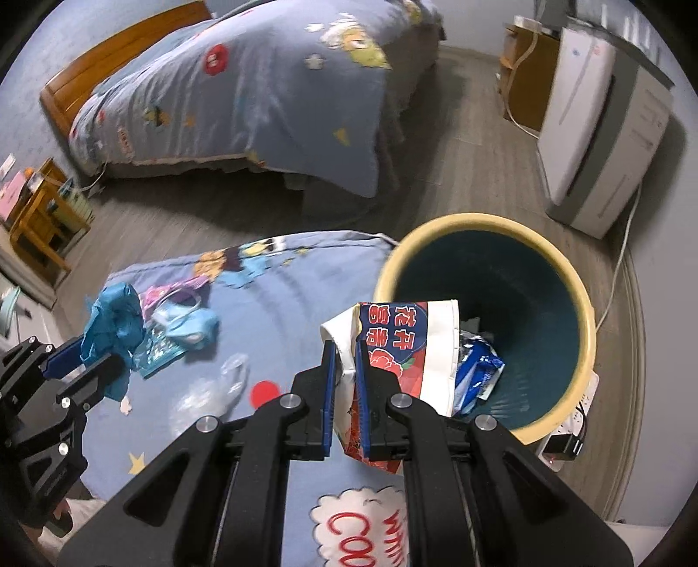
Input: From the camera's point of view, how much farther is the spot at (510, 211) than the spot at (449, 234)? Roughly is fine.
Output: 33 cm.
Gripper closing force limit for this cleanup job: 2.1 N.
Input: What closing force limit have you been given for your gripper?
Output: My gripper's closing force limit is 2.1 N.
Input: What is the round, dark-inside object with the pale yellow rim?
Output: It is an open bin or bucket.
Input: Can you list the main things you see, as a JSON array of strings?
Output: ["bed", "patterned blue fabric", "round bin", "crumpled printed paper or wrapper", "blue and silver wrapper", "clear plastic", "blue crumpled item", "white boxy appliance", "power strip", "wooden stool or chair", "black gripper"]
Input: what is distance of the spot at (329, 260) to the camera
Roughly is fine.
Output: 31 cm.
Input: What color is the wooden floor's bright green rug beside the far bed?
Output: There's no green rug there, just bare floor.
Input: how far apart the spot at (545, 453) and the spot at pixel (405, 344)
Roughly is fine.
Output: 46 cm.
Input: whats closer to the camera the spot at (545, 453) or the spot at pixel (405, 344)
Output: The spot at pixel (405, 344).
